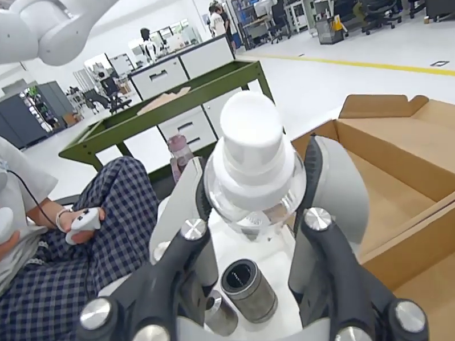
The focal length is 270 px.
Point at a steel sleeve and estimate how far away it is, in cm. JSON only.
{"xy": [251, 288], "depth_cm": 32.0}
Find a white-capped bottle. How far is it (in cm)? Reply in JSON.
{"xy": [251, 138], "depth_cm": 8.1}
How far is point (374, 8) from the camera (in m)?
4.122
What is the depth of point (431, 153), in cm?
38.7
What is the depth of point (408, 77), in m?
2.265
